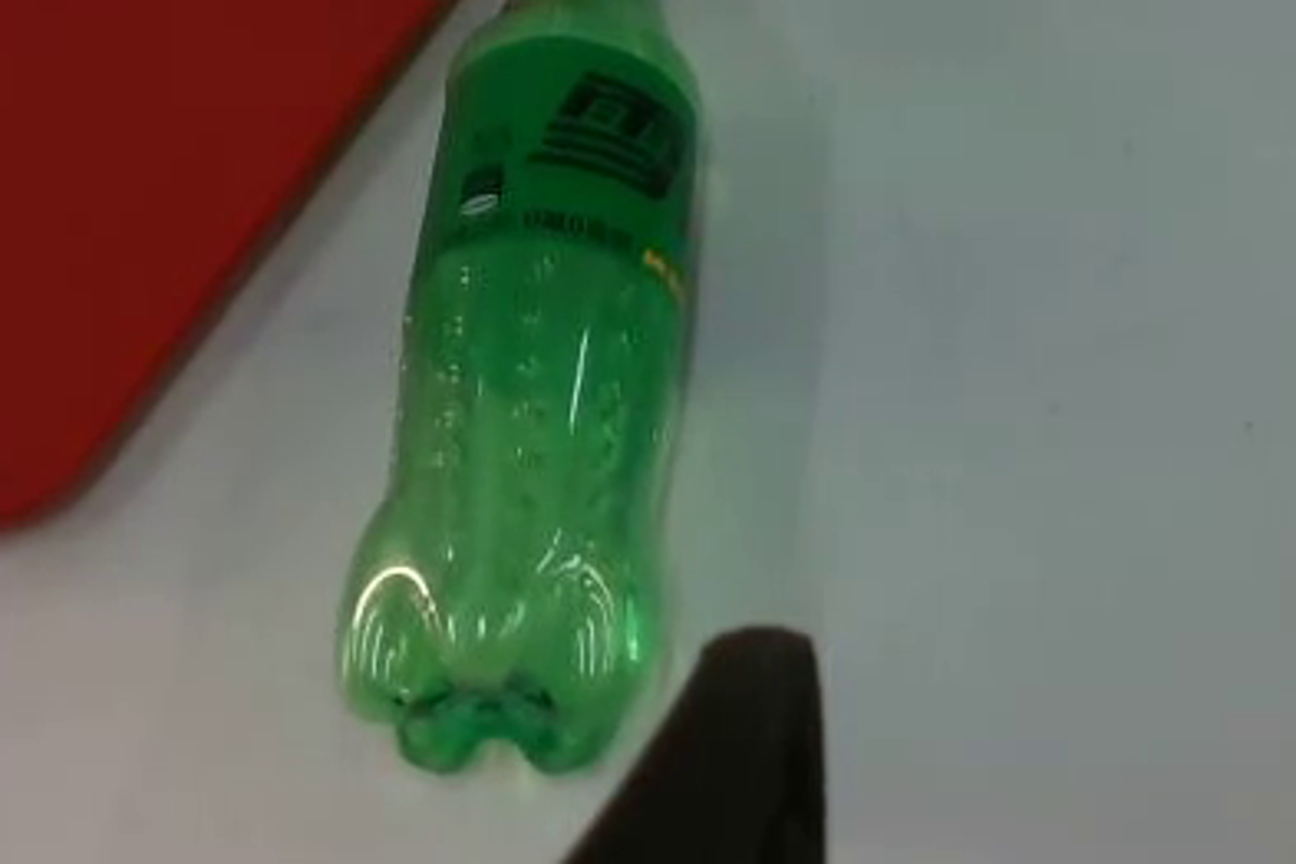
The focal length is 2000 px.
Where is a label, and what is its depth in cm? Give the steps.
Location: (568, 140)
Edges: (441, 150), (690, 175)
Span in the image = √((690 - 441)² + (175 - 150)²) = 250 px
Physical span ≈ 5.7 cm
Depth = focal length × physical span / span in the image = 2000 × 5.7 / 250 = 45.6 cm
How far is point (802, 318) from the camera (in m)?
0.487
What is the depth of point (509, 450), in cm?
40.9
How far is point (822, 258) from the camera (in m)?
0.498
